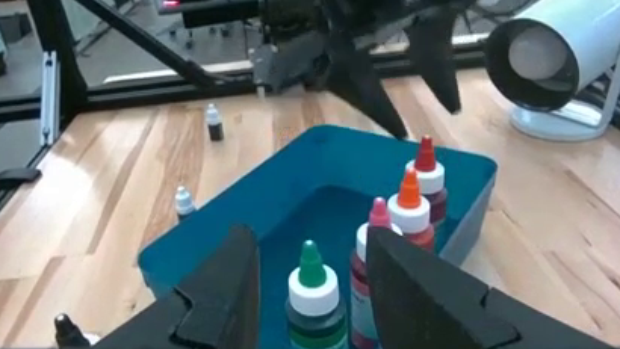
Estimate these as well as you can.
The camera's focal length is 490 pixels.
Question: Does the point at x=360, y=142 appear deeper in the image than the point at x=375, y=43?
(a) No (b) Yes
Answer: (b)

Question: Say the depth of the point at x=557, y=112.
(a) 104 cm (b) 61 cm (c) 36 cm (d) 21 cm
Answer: (b)

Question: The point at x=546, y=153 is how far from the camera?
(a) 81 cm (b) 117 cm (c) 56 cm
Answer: (c)

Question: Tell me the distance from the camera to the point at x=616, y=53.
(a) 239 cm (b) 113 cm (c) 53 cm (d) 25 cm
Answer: (c)

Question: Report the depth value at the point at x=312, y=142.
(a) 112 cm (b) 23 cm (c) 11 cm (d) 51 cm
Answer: (d)

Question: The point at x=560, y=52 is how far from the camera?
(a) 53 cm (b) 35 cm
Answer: (a)

